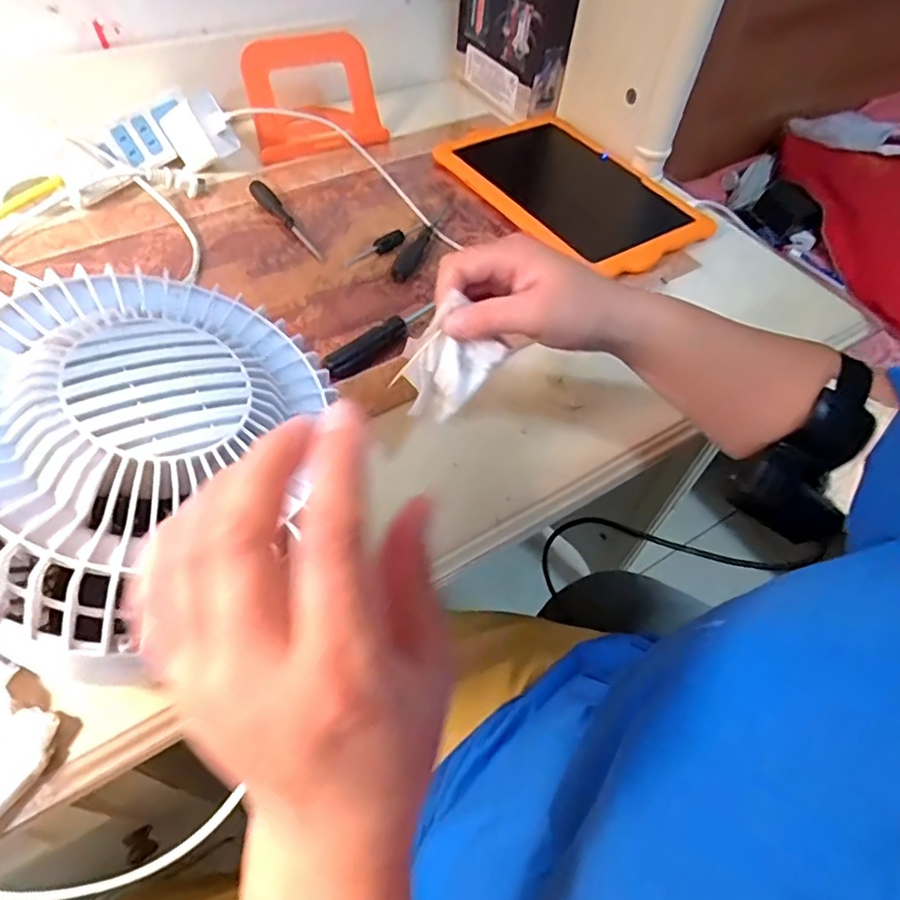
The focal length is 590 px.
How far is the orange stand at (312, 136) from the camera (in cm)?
62.0
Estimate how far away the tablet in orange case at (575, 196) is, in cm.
63.2
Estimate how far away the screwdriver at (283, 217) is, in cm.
55.0
